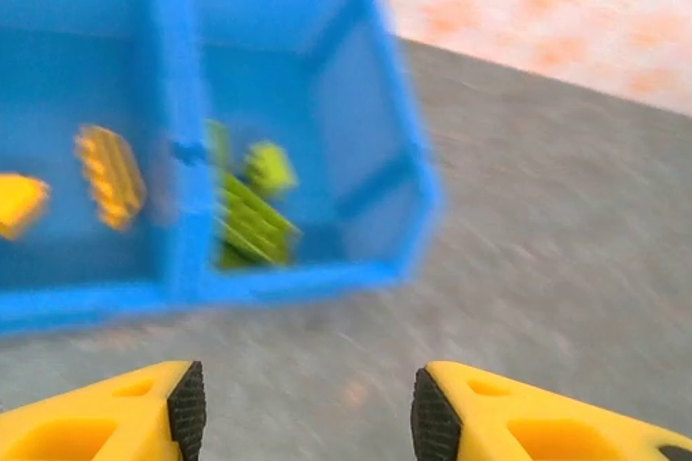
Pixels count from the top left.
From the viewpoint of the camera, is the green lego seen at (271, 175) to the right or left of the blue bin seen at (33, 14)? right
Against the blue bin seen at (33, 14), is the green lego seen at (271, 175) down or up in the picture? down
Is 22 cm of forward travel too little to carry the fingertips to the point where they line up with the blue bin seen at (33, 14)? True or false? True
